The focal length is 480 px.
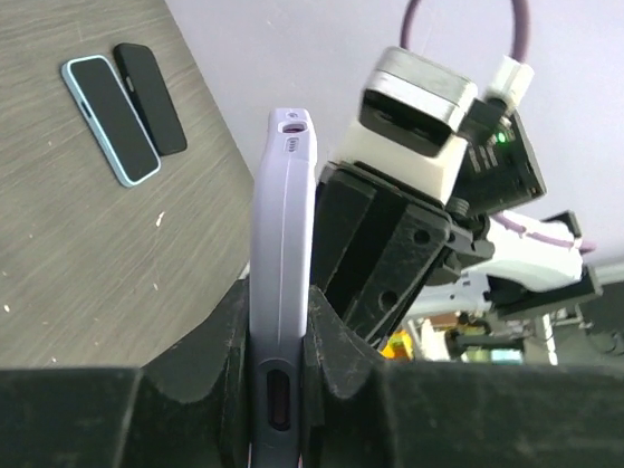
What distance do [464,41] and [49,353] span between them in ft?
2.23

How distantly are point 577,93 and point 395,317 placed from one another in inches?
25.70

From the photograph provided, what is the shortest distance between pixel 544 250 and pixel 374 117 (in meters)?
0.32

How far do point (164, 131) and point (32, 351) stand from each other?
0.34 meters

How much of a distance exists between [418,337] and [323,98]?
0.79 metres

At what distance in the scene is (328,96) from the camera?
799mm

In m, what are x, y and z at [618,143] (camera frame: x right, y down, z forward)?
(0.470, -0.139, 0.763)

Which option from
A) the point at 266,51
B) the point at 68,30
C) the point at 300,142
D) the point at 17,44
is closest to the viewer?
the point at 300,142

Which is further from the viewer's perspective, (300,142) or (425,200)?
(425,200)

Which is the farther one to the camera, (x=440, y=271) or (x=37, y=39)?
(x=37, y=39)

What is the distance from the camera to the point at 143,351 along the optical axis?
513mm

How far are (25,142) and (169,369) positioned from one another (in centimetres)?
45.4

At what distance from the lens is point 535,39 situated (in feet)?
2.33

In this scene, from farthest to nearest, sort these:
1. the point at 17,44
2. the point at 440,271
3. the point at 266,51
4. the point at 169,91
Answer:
the point at 266,51 > the point at 169,91 > the point at 17,44 > the point at 440,271

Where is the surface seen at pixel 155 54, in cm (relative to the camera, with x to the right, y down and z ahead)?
(-22.7, -26.0, 67.6)

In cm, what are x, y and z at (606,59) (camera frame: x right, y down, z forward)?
(42.1, -25.0, 70.8)

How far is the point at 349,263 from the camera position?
0.767 ft

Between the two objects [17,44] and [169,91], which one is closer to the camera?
[17,44]

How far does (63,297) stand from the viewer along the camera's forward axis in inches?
17.20

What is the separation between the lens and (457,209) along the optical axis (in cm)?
29.1

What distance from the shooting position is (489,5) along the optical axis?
0.70 metres

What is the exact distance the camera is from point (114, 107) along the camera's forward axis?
1.801 ft

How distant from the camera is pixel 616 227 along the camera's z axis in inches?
32.79
